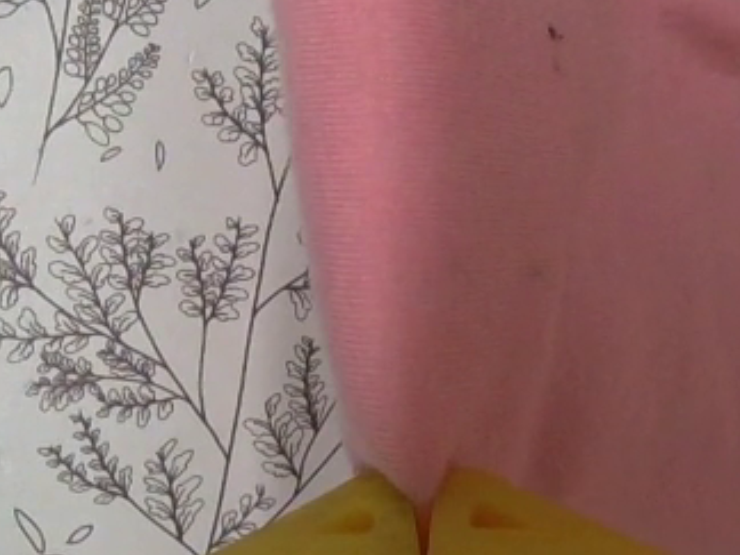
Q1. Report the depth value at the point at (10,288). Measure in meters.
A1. 0.152 meters

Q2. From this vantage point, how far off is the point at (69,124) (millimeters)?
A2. 148 millimeters

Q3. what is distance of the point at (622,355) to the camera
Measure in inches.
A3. 6.2 inches

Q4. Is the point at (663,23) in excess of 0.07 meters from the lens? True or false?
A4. true

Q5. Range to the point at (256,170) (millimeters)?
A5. 155 millimeters

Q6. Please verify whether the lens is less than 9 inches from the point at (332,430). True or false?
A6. true

